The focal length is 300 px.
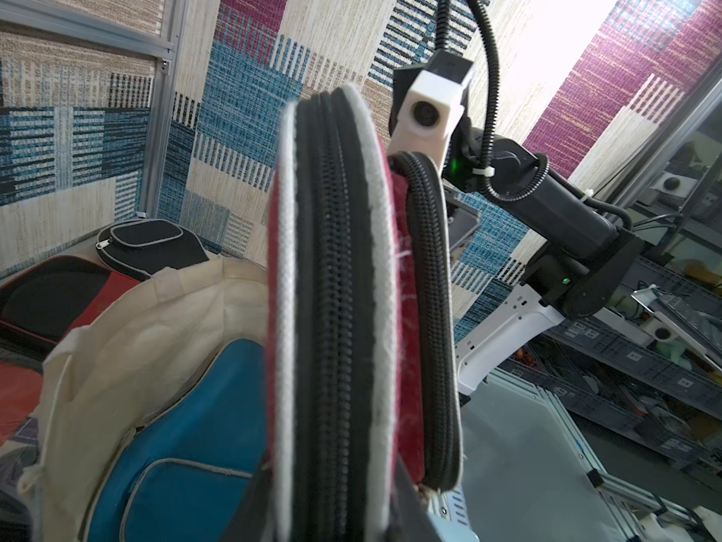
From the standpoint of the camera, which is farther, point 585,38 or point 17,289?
point 585,38

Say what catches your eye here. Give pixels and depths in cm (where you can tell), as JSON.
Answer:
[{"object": "black-and-red case", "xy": [52, 291], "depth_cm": 42.5}, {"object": "blue paddle case", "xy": [191, 421]}, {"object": "black case", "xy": [145, 241], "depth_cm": 59.7}]

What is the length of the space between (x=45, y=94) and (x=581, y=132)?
0.98 m

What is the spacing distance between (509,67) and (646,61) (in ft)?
0.81

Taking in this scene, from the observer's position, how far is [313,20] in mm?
579

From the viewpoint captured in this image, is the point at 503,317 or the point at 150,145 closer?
the point at 503,317

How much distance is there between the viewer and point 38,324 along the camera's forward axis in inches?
14.84

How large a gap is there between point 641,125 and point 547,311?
48.4 centimetres

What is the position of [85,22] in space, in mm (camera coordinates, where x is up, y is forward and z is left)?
(359, 414, 424)

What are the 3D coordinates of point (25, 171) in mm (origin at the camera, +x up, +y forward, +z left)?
(148, 423, 534)

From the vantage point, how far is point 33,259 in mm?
489

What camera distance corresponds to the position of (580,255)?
44.7 centimetres

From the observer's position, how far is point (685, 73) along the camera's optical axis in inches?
25.02

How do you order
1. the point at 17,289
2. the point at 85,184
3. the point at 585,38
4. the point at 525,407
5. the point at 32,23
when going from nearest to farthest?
the point at 32,23 → the point at 17,289 → the point at 85,184 → the point at 585,38 → the point at 525,407

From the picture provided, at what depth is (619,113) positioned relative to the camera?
26.15 inches

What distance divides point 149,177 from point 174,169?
64 millimetres

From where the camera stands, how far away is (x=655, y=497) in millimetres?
738

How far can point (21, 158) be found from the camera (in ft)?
1.35
